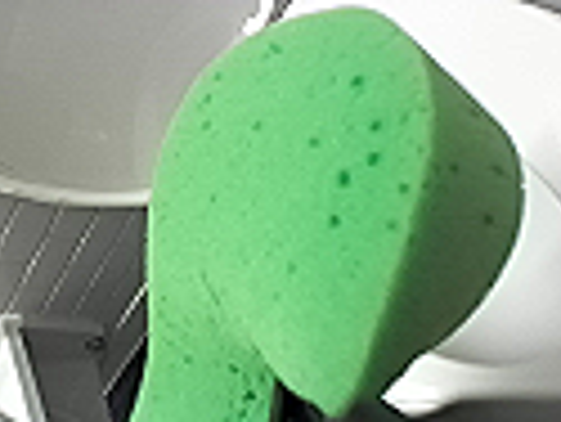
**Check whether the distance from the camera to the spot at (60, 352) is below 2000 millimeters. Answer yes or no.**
yes

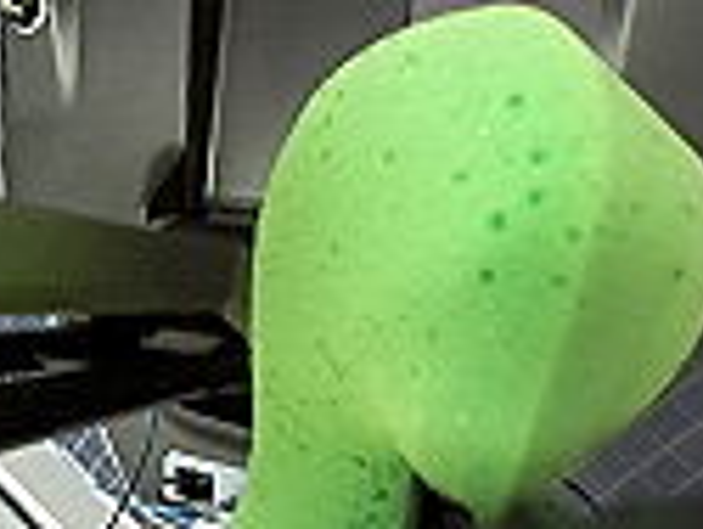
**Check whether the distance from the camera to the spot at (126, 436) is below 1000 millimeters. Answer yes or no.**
yes

